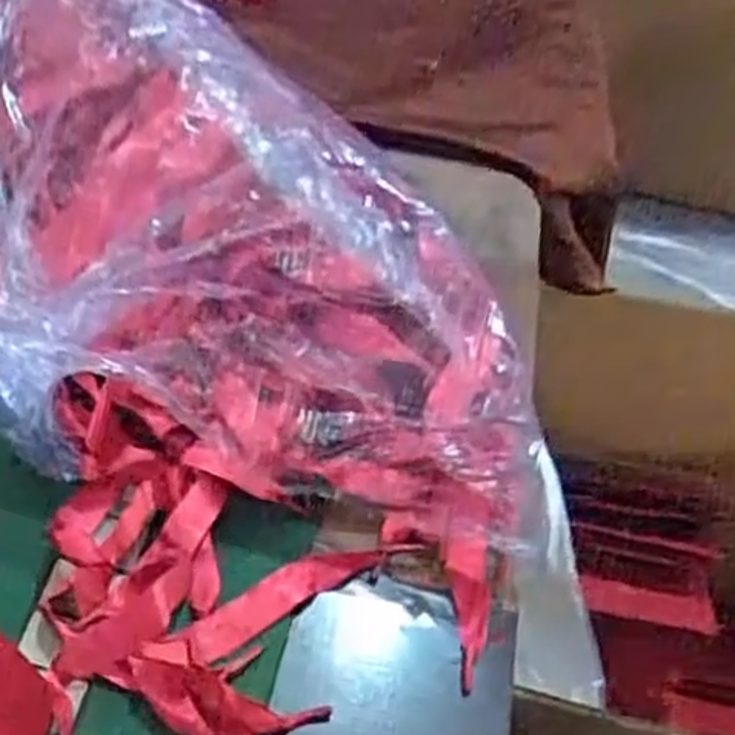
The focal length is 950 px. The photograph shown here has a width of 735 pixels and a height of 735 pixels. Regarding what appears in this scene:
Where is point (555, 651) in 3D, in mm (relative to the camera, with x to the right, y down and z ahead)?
(152, 234, 787)

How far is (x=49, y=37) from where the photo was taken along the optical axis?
0.517 meters

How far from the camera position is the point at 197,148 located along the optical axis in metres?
0.511

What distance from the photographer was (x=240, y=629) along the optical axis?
0.453 meters

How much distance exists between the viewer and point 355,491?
0.492m

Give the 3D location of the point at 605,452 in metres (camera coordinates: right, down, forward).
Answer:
(0.200, 0.081, 0.874)

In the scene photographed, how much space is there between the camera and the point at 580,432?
86.1cm

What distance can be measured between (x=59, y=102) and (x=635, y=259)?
1060 millimetres

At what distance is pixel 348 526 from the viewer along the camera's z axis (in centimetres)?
50.2

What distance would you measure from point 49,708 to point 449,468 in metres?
0.215

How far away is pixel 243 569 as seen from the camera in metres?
0.501

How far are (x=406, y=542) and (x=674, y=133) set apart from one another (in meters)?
1.117

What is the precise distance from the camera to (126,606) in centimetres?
43.6

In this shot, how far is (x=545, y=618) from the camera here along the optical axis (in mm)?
784

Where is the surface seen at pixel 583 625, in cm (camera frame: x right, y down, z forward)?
(17.3, 21.2, 79.0)

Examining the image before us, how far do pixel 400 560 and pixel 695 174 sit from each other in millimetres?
1178
